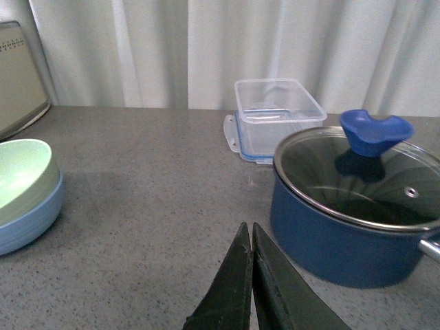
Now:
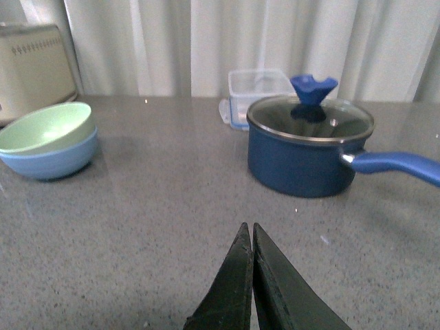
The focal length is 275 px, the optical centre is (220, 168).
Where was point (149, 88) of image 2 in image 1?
[138, 97]
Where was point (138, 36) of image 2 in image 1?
[122, 36]
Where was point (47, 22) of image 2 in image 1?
[5, 18]
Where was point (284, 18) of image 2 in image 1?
[303, 16]
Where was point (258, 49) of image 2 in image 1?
[270, 54]
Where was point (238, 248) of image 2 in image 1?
on the gripper
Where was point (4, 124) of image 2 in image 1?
out of view
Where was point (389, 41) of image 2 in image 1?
[429, 46]
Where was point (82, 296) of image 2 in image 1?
out of view
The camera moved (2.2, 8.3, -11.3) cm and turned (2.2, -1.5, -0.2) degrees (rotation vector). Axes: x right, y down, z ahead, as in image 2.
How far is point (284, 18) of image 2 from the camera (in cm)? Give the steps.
Same point in image 1: (303, 16)
Lens distortion: small
Without the rotation = (303, 16) rotated by (-2.2, 1.5, 0.2) degrees = (310, 29)
Parallax in x = 310 − 284 = 26 px
Pixels from centre = 310 − 220 = 90 px
Depth = (focal length × move right − pixels from centre × move ahead) / parallax = (275 × 2.2 − 90 × (-11.3)) / 26 = (605 − (-1017)) / 26 = 1622 / 26 = 62.4 cm
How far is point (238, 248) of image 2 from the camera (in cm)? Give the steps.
Same point in image 1: it moves with the camera, so can't triangulate
Estimated depth ≈ 8.3 cm
